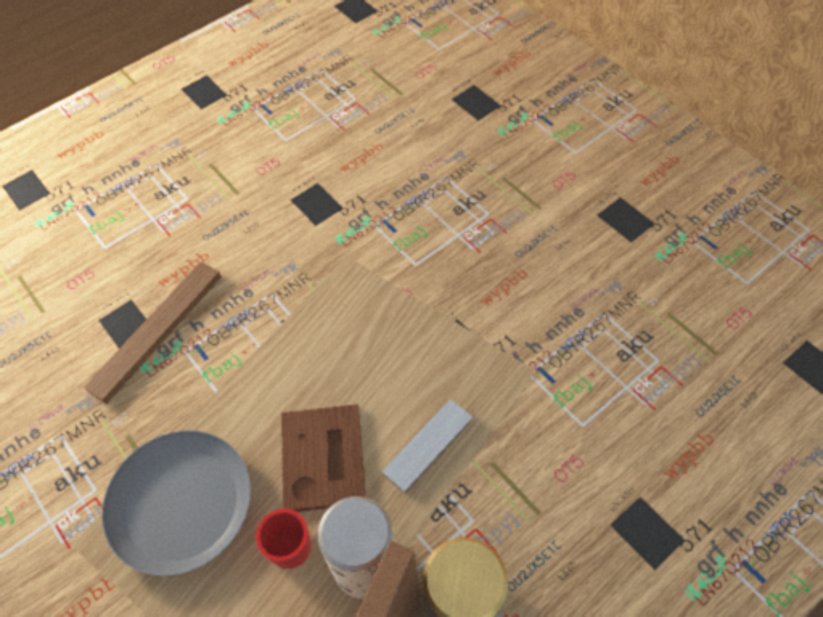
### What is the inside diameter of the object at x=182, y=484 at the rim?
15.2 centimetres.

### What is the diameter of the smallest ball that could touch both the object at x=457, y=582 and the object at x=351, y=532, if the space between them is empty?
3.3 centimetres.

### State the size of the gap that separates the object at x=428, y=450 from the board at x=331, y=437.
2.0 centimetres.

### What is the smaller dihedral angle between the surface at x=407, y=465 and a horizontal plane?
0°.

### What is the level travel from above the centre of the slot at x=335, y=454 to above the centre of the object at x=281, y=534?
10.5 centimetres.

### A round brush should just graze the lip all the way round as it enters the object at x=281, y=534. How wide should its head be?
4.3 centimetres.

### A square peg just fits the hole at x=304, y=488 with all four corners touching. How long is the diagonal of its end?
2.7 centimetres.

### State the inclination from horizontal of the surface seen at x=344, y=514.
0°.

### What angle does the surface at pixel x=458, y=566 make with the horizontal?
0°.

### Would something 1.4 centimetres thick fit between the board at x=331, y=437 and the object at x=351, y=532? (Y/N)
Y.

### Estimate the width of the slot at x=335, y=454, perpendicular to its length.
1.7 centimetres.

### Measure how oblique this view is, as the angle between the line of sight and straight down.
32°.

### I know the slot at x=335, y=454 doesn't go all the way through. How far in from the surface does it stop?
0.8 centimetres.

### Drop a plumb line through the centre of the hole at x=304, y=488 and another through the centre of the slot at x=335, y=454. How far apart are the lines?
4.9 centimetres.

